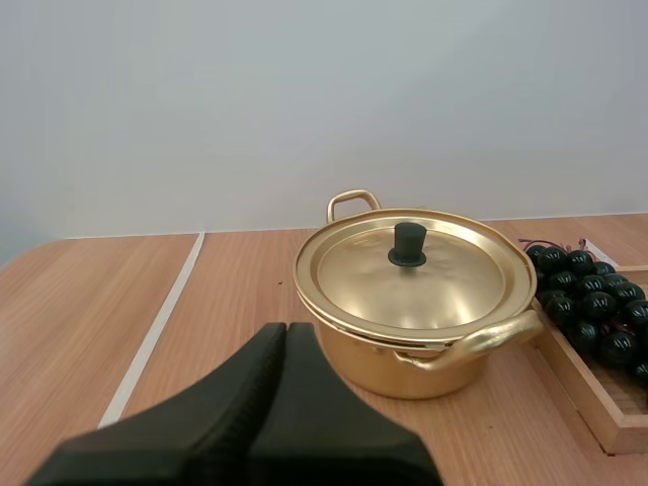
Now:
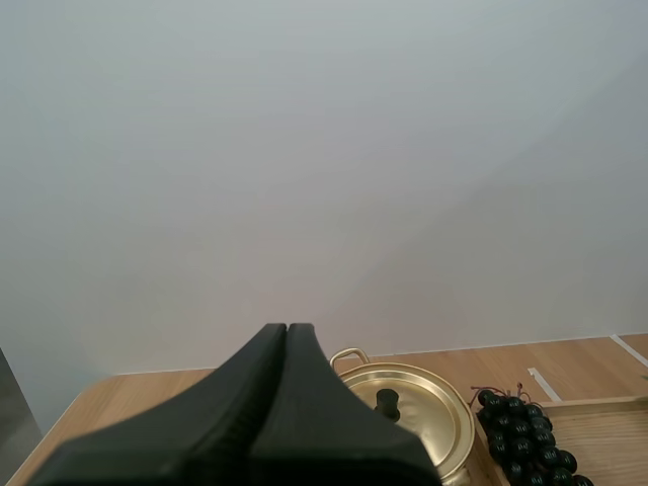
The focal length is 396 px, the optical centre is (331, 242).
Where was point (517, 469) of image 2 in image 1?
[590, 331]
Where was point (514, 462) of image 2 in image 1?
[584, 323]
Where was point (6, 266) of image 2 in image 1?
out of view
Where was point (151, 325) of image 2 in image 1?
[101, 173]
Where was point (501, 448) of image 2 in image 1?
[566, 306]
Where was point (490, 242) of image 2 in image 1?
[549, 67]
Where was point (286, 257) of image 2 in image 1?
[273, 78]
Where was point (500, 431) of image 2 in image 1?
[560, 291]
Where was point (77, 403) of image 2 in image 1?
[12, 265]
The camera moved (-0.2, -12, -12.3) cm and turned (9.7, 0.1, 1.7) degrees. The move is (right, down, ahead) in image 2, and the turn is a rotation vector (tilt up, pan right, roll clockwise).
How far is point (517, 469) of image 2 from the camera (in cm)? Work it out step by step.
Match in image 1: (590, 331)
Lens distortion: small
Without the rotation = (590, 331) rotated by (-9.7, -0.1, -1.7) degrees = (606, 396)
Disparity in x = 606 − 517 = 89 px
Pixels from centre = 606 − 331 = 275 px
Depth = (focal length × move right − pixels from centre × move ahead) / disparity = (396 × (-0.2) − 275 × (-12.3)) / 89 = (-79.2 − (-3382.5)) / 89 = 3303.3 / 89 = 37.1 cm
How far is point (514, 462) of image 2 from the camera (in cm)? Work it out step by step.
Match in image 1: (584, 323)
Lens distortion: small
Without the rotation = (584, 323) rotated by (-9.7, -0.1, -1.7) degrees = (599, 388)
Disparity in x = 599 − 514 = 85 px
Pixels from centre = 599 − 331 = 268 px
Depth = (focal length × move right − pixels from centre × move ahead) / disparity = (396 × (-0.2) − 268 × (-12.3)) / 85 = (-79.2 − (-3296.4)) / 85 = 3217.2 / 85 = 37.8 cm
